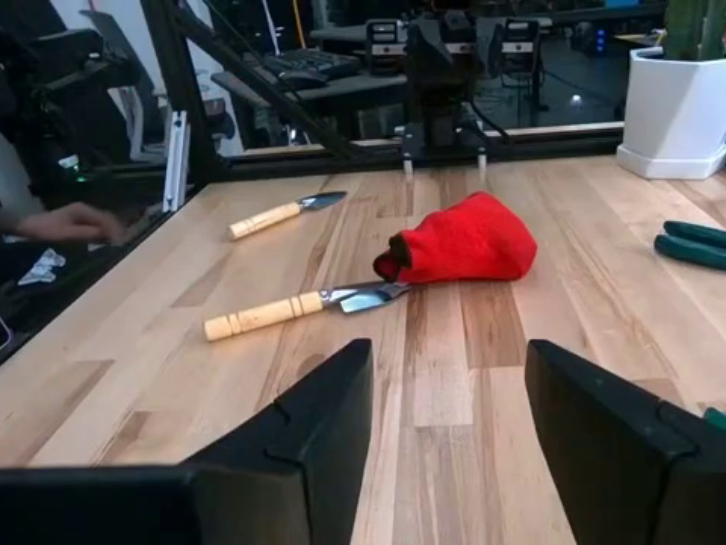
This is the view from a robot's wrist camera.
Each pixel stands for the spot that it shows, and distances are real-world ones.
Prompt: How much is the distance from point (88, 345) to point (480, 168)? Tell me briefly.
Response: Just about 510 millimeters.

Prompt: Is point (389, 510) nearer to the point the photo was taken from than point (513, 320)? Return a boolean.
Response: true

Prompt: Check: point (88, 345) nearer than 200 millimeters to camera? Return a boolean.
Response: false

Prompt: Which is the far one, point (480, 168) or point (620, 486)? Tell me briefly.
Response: Probably point (480, 168).

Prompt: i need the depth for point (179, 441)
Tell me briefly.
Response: About 308 millimeters.

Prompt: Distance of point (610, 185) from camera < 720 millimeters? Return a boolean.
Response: true

